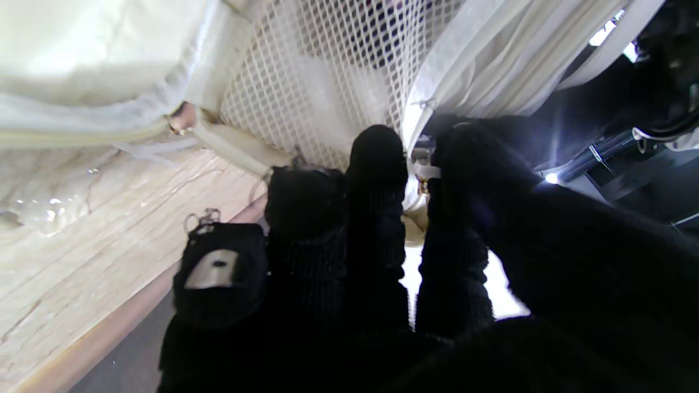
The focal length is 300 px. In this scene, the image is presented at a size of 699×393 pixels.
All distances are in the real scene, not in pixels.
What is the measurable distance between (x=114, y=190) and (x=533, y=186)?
22.1 cm

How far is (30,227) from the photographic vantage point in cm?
14.7

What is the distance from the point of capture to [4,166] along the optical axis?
112 mm

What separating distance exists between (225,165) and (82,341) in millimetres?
258

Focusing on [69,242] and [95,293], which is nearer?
[69,242]

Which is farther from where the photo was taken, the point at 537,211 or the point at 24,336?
the point at 24,336

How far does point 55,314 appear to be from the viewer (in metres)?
0.243

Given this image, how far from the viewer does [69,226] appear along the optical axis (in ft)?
0.563

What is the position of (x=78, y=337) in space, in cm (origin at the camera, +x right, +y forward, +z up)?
(-30.0, 32.5, -15.7)

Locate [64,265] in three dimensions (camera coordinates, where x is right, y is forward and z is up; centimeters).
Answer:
(-19.3, 19.9, -4.7)

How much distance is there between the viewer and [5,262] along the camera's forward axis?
152mm

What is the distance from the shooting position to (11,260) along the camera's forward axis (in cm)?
15.3

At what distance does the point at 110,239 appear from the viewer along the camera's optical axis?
22.5 cm

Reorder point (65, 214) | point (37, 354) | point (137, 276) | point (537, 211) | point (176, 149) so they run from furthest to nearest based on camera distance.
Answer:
point (137, 276) > point (37, 354) > point (176, 149) > point (65, 214) > point (537, 211)

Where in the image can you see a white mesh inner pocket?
(327, 77)

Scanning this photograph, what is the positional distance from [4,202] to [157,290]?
32.1cm

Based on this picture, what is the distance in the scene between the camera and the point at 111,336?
0.344m

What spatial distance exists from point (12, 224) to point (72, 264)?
0.087 m
